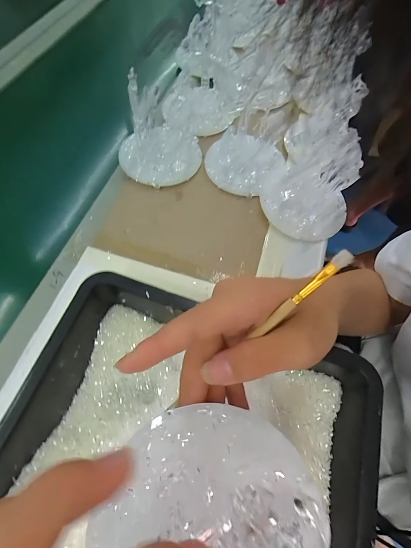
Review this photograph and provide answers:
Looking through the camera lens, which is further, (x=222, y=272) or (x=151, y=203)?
(x=151, y=203)

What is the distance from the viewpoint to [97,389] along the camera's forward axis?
0.931ft

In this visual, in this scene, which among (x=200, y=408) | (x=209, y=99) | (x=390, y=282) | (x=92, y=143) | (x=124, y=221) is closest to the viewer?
(x=200, y=408)

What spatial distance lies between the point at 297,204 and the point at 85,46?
765mm

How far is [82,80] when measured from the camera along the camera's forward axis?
0.929 m

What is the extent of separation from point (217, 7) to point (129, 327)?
1.953 feet

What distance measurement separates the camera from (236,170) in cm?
42.5

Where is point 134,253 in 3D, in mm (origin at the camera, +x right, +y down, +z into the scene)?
(-98, -28, 383)

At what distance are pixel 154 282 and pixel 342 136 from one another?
0.420 metres

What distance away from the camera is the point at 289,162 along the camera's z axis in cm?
47.1

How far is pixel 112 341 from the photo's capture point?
0.949ft

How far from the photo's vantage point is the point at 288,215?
0.398 m

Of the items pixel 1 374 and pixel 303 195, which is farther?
pixel 303 195

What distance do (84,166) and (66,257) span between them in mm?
1254

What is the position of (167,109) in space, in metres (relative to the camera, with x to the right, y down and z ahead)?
(-0.065, -0.284, 0.477)

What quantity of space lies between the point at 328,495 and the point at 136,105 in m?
0.465

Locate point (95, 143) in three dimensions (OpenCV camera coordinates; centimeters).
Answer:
(-52.8, -62.8, 132.9)

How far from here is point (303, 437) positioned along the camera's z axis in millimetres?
247

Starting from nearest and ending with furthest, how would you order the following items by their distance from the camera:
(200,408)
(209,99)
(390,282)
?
(200,408), (390,282), (209,99)

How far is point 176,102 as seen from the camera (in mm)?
475

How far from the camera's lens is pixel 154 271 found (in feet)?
1.198

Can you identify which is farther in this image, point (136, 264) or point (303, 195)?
point (303, 195)
